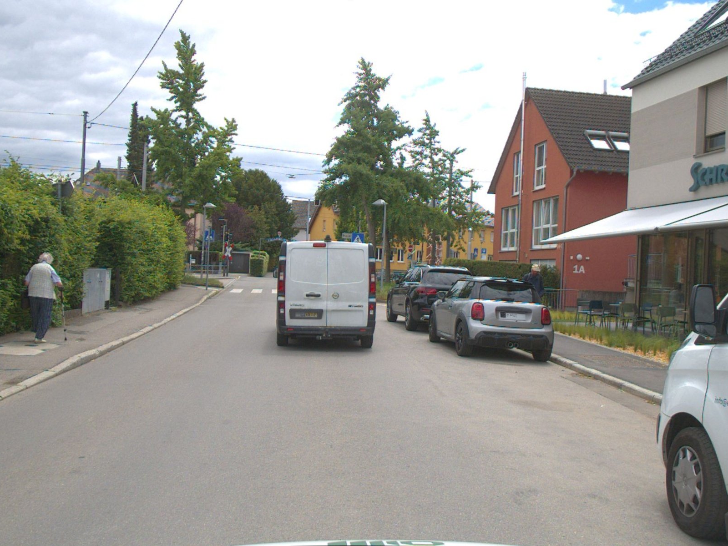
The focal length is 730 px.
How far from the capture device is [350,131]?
113 ft

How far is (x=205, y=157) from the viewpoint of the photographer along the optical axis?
4186cm

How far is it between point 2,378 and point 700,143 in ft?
56.7

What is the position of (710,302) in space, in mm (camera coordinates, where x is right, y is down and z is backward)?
(2069, 170, -4436)

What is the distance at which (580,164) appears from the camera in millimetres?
31440

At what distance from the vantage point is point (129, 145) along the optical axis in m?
73.9

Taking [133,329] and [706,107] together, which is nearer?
[133,329]

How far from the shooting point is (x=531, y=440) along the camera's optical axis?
6.81 m

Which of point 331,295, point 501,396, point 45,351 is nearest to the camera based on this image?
point 501,396

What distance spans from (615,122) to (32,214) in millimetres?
28755

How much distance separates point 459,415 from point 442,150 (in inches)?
1793

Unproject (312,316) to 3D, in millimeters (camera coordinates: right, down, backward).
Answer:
(-921, 738, -13025)

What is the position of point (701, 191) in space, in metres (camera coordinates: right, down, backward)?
(8.67, -1.99, -19.06)

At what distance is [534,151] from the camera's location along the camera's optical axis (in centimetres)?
3586

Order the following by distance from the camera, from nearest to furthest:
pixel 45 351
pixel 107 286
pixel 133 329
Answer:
pixel 45 351, pixel 133 329, pixel 107 286

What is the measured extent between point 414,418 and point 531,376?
13.6ft

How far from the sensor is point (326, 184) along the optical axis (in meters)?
35.0

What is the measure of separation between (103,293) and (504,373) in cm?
1251

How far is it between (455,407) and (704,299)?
163 inches

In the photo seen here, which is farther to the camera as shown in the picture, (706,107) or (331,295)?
(706,107)

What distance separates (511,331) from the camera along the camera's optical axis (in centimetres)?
1312

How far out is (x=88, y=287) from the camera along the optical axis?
17.8 m

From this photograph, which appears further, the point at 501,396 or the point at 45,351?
the point at 45,351
